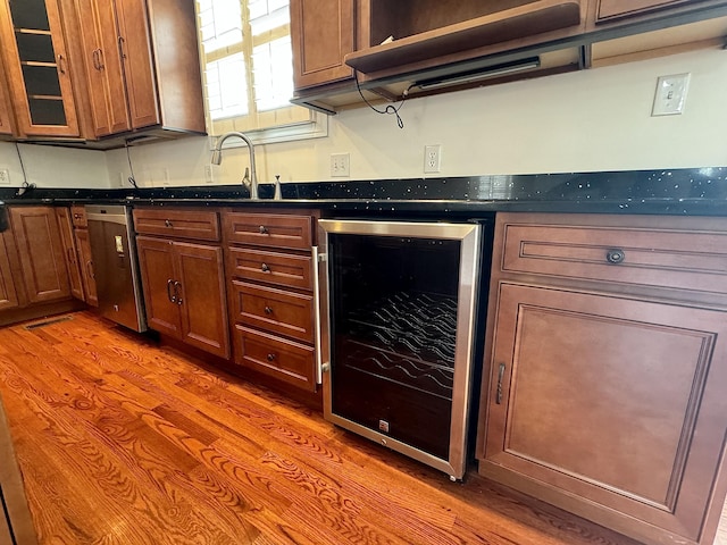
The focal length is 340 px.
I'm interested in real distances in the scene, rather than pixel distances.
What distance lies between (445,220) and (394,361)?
522 mm

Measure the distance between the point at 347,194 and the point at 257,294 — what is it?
2.29ft

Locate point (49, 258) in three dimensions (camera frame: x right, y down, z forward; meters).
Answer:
(-2.40, -0.11, 2.59)

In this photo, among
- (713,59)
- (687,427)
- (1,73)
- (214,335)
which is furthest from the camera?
(1,73)

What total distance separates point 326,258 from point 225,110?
157 centimetres

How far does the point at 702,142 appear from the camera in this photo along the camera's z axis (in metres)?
1.05

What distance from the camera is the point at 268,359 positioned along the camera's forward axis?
1522 millimetres

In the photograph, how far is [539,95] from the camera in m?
1.26

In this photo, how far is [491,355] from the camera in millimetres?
995

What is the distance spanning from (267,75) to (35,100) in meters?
1.91

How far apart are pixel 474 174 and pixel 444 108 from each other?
0.32 metres

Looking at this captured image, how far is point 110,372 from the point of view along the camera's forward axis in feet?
5.91

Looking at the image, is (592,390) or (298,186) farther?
(298,186)

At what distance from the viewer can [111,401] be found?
60.6 inches

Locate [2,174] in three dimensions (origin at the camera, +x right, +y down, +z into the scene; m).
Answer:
(-2.80, -0.76, 2.63)

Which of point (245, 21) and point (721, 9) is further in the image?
point (245, 21)

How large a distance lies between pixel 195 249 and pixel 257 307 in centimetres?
48

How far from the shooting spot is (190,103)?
7.22ft

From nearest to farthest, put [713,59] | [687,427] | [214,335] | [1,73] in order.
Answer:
1. [687,427]
2. [713,59]
3. [214,335]
4. [1,73]

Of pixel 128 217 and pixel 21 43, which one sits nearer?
pixel 128 217

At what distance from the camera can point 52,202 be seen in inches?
99.5

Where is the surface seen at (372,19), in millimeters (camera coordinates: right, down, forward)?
(31, -933, 1251)

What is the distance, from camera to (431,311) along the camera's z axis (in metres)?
1.11
